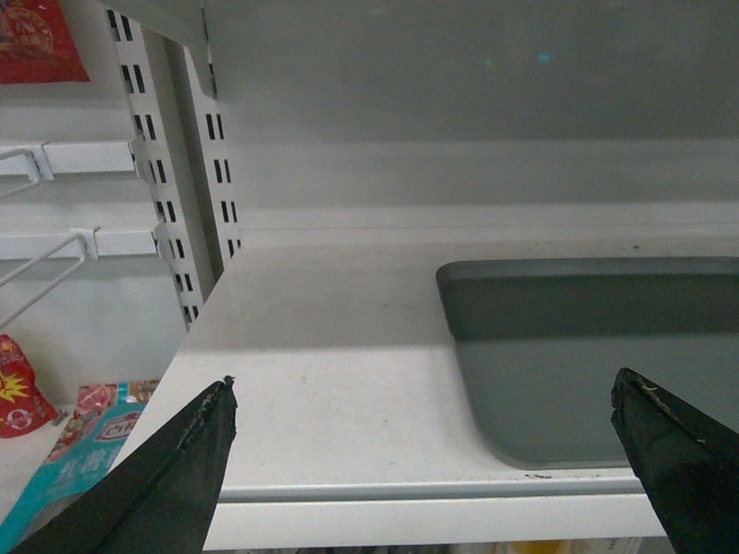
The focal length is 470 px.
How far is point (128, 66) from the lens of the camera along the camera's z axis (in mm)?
470

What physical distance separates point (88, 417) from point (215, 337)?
0.340 metres

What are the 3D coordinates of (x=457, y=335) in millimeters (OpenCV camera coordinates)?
(67, 42, 390)

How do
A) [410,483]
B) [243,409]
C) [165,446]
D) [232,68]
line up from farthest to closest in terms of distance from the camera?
[232,68] > [243,409] > [410,483] > [165,446]

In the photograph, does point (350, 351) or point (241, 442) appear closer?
point (241, 442)

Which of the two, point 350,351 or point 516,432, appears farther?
point 350,351

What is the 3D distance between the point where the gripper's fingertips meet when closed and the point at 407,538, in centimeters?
20.9

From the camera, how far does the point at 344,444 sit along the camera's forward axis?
0.296 metres

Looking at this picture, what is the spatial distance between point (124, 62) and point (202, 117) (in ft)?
0.287

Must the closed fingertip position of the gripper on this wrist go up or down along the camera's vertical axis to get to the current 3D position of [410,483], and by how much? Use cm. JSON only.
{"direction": "down", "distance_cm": 9.3}

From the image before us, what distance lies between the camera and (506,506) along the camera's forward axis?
10.34 inches

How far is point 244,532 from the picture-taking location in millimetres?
265

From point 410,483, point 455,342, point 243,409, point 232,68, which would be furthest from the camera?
point 232,68

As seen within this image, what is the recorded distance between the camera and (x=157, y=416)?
1.059 feet

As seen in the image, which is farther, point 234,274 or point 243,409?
point 234,274

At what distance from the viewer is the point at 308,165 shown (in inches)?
20.58

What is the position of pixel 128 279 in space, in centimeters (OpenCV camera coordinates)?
(-31.0, -0.6, 57.9)

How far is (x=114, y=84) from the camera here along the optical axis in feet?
1.550

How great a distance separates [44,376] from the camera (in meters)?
0.633

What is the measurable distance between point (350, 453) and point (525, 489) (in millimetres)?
106

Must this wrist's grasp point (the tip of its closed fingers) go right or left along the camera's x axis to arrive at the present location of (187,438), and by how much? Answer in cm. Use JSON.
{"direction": "left", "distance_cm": 4.1}

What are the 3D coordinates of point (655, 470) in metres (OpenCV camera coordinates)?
(0.053, 0.035, 0.087)

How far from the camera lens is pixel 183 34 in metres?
0.395

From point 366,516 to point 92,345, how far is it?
52.3 cm

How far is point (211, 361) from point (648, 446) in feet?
1.134

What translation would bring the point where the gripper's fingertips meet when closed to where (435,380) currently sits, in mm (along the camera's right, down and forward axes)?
(35, 49, 249)

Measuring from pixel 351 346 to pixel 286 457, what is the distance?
0.120 metres
